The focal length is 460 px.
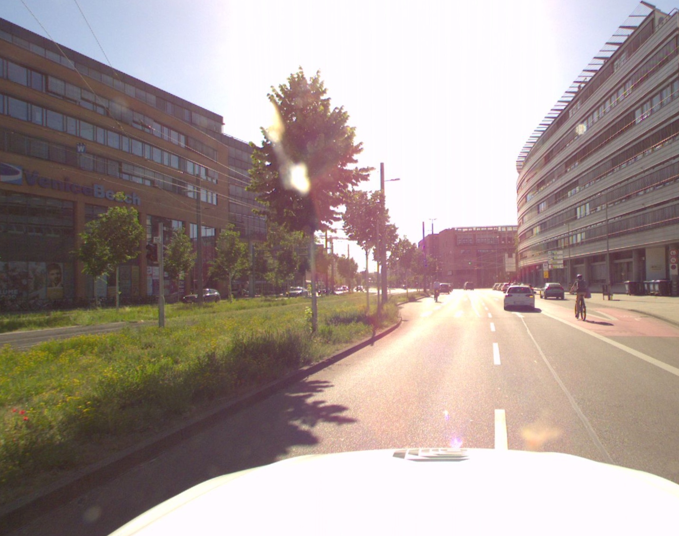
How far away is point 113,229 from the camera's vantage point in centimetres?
2754

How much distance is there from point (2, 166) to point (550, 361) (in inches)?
1988

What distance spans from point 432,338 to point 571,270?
53.1 metres

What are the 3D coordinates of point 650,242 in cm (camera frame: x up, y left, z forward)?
(219, -2714, 3565)

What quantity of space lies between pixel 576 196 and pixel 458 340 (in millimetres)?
50459

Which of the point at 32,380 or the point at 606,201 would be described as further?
the point at 606,201

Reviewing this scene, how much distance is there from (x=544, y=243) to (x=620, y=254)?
74.3 ft

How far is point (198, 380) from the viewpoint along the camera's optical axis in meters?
5.76

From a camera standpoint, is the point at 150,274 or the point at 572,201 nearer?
the point at 572,201

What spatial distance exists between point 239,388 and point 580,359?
20.6ft

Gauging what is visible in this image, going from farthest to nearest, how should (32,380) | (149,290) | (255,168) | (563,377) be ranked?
1. (149,290)
2. (255,168)
3. (32,380)
4. (563,377)

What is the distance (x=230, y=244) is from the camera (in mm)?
38123

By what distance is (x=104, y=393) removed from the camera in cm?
613

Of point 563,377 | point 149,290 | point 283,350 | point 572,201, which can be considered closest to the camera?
point 563,377

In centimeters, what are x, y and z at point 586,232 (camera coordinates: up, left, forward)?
(417, -2923, 4958)

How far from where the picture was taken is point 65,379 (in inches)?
309

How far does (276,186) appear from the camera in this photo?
430 inches

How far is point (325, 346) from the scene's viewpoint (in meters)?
9.48

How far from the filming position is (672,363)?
290 inches

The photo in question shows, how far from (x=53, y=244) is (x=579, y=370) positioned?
52.3 metres

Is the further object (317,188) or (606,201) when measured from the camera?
(606,201)

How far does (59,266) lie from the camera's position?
163ft

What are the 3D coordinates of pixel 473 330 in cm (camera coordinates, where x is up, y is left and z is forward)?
(-193, -426, 1376)
